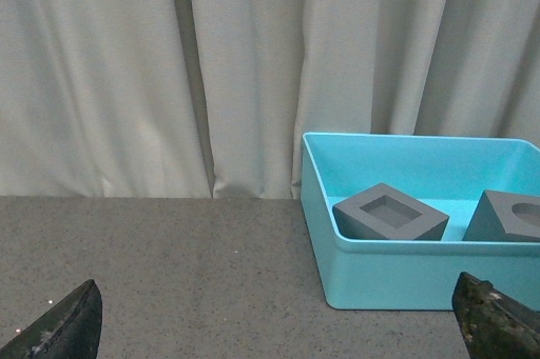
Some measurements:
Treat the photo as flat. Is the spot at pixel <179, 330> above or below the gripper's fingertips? In the photo, the spot at pixel <179, 330> is below the gripper's fingertips.
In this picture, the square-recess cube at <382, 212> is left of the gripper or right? Confirmed: right.
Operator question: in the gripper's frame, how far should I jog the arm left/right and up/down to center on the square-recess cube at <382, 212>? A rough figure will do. Move 16 centimeters to the right and 17 centimeters down.
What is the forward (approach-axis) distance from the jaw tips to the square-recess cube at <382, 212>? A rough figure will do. That'd be 34 centimeters.
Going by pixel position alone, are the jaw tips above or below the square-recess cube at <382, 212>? In the image, the jaw tips are below the square-recess cube at <382, 212>.
